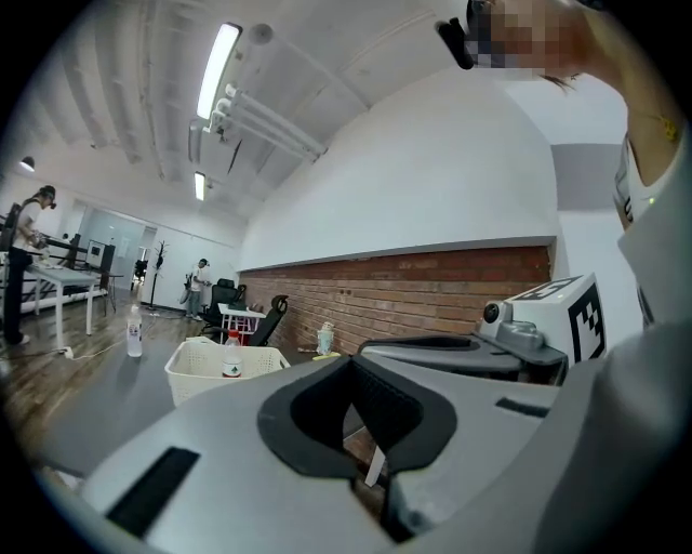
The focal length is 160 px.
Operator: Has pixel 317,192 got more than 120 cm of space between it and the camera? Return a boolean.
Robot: True
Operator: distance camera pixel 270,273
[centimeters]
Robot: It's roughly 234.7 cm from the lens.
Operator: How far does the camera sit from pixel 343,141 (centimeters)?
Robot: Somewhere near 147.7 cm.
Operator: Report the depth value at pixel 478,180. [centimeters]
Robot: Approximately 54.2 cm.
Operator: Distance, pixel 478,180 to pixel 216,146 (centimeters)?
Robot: They're about 283.9 cm apart.
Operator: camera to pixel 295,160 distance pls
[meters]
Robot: 2.277 m, roughly.
